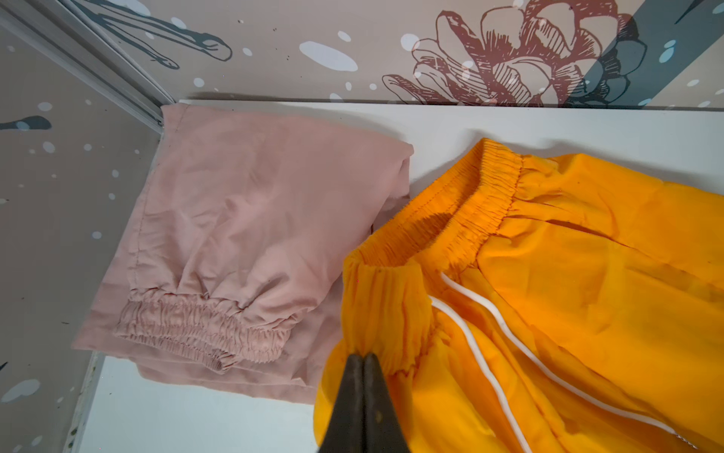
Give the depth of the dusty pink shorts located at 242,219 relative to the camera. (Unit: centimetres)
Looks like 27.0 cm.

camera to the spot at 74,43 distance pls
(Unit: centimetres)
27.5 cm from the camera.

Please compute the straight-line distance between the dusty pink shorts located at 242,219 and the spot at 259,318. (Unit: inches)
I'd say 3.9 in.

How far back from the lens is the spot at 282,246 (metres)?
Maybe 0.233 m.

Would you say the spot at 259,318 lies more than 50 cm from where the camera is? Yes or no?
No.

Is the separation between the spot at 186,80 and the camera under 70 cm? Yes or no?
Yes.

